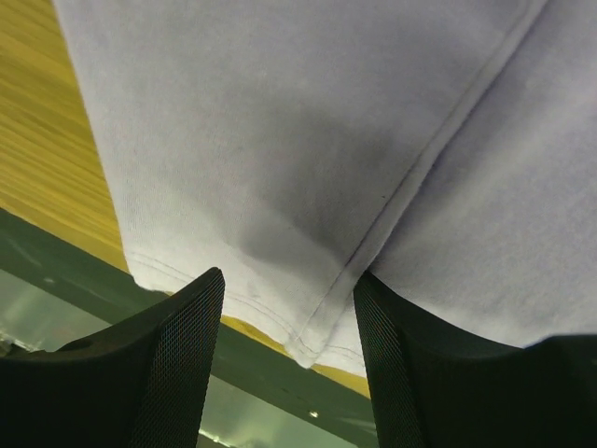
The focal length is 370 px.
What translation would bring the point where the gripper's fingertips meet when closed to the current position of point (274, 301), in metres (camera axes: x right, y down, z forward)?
(-0.008, 0.020, 0.046)

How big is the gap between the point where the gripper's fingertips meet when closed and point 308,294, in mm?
33

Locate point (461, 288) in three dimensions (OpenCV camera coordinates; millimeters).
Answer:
(62, 24, 141)

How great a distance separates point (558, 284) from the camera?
12.3 cm

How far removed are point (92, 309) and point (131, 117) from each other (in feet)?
0.827

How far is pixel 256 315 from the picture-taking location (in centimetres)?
21.5

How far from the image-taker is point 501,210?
0.112m

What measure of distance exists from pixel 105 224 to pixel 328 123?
146mm

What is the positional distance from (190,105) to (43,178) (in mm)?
114

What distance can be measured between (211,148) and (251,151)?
0.053 ft

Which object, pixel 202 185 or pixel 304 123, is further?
pixel 202 185

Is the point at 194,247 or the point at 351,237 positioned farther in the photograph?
the point at 194,247

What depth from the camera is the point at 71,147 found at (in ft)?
0.510

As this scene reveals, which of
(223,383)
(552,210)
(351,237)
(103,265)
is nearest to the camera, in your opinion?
(552,210)

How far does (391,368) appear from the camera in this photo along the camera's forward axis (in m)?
0.086

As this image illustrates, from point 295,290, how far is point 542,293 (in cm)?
10.2

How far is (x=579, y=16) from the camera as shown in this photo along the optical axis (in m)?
0.073

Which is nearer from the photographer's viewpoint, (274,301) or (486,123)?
(486,123)

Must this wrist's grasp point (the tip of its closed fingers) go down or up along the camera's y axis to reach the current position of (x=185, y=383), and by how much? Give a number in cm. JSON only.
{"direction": "down", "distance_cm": 2.3}

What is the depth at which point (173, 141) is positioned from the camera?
13.5 centimetres

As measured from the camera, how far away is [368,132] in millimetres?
108

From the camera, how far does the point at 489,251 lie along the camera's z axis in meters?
0.124

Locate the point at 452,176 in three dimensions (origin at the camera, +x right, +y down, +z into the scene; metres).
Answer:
(0.046, -0.015, 0.110)

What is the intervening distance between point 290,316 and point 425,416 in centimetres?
14.0

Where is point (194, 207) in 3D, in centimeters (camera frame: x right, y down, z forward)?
(-4.6, -0.8, 16.1)

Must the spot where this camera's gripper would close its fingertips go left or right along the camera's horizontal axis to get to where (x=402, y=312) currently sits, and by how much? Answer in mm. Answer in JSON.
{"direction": "right", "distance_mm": 32}

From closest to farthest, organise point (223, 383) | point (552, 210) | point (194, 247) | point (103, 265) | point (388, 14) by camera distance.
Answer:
point (388, 14) → point (552, 210) → point (194, 247) → point (103, 265) → point (223, 383)
